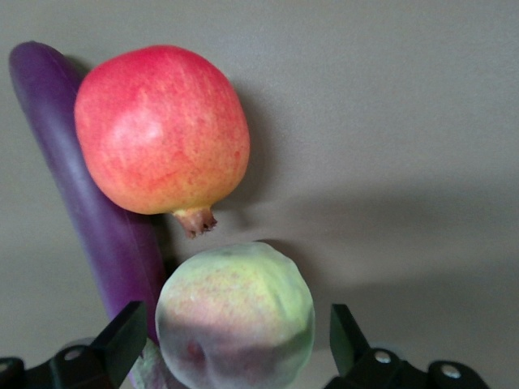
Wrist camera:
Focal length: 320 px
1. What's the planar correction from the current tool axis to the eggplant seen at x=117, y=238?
Go 6.5 centimeters to the left and 3.7 centimeters up.
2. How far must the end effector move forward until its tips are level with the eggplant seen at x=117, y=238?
0.6 centimeters ahead.
